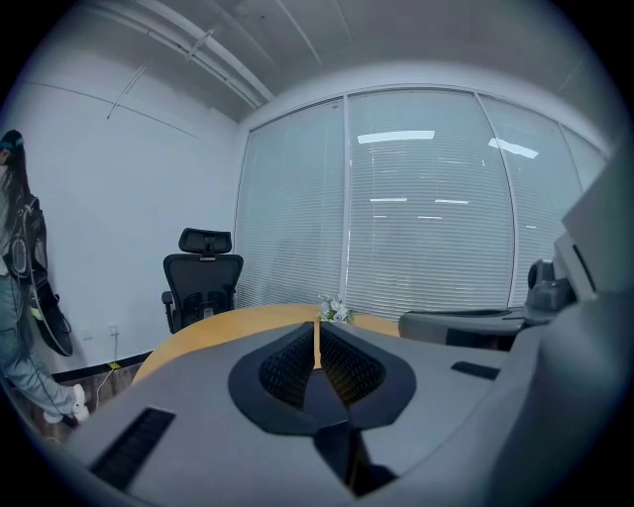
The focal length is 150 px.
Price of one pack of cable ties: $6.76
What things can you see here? A chair, a table, small white flowers, window blinds, a person and gripper jaws
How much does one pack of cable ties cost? One pack of cable ties costs $6.76.
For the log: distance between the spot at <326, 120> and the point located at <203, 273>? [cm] 144.2 cm
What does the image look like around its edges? The corners are dark and the view is curved, as if taken through a fisheye lens.
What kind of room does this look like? An office or meeting room
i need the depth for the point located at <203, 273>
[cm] 80.8 cm
